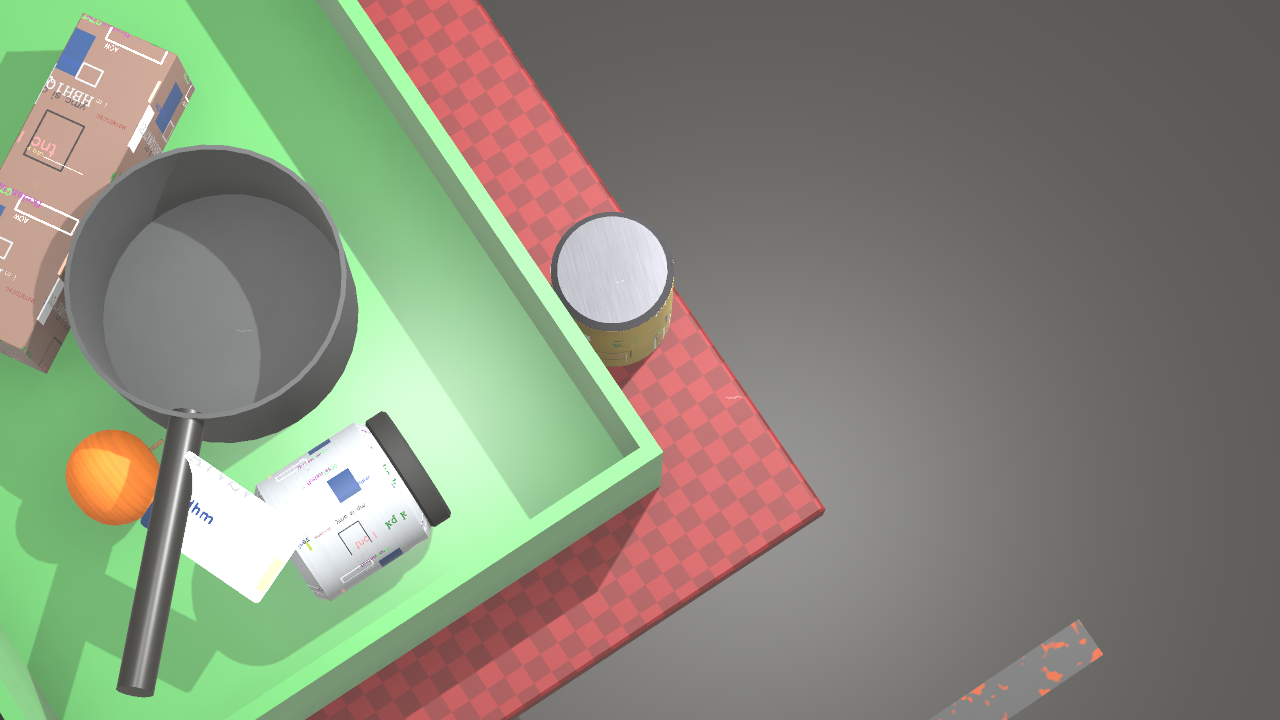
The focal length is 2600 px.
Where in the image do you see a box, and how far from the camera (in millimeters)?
(69, 164), 1603 millimeters

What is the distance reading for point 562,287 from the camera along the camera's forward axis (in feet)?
5.085

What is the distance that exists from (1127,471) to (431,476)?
2.956 ft

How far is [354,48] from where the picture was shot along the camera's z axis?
1.657 meters

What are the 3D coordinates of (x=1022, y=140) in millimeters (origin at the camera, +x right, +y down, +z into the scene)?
(353, -203, 2397)

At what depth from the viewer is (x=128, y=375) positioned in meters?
1.643

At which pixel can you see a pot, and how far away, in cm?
[206,327], 165.0 cm

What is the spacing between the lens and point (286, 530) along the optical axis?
1.538 metres

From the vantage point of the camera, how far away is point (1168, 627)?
230.3 centimetres

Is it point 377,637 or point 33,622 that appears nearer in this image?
point 377,637

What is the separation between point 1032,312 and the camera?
2.362m

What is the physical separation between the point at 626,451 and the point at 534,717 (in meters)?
0.734

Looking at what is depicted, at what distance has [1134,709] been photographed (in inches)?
90.05

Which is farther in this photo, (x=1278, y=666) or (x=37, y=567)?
(x=1278, y=666)

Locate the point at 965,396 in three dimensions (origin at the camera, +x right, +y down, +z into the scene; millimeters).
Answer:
(294, 33, 2346)

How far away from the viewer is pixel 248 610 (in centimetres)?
161.6

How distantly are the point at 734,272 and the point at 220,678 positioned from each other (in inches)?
34.72

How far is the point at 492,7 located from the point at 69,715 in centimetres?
101.0
